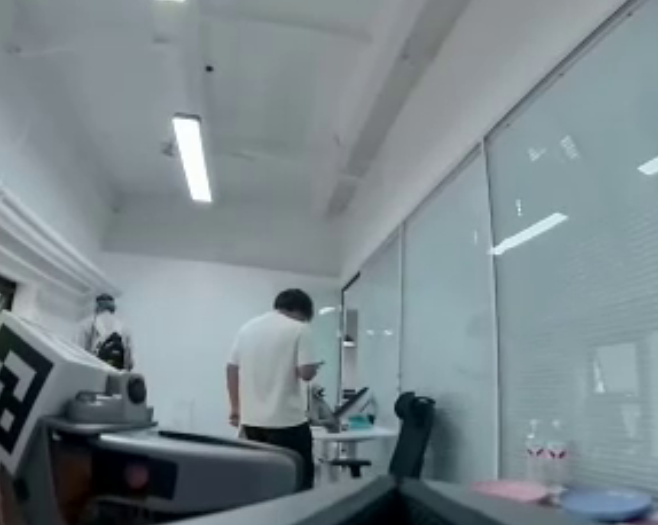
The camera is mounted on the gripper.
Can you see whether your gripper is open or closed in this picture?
No, it's not clear from this view
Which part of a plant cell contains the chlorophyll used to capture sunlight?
The chloroplast
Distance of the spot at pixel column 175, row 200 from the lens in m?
4.33 meters.
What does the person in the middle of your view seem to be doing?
Standing and looking down at something handheld
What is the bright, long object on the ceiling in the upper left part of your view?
It is a lit rectangular ceiling light.
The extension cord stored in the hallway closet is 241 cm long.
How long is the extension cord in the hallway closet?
241 cm
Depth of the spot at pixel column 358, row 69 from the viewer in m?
2.55 meters.
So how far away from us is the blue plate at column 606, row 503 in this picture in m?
0.57 meters.
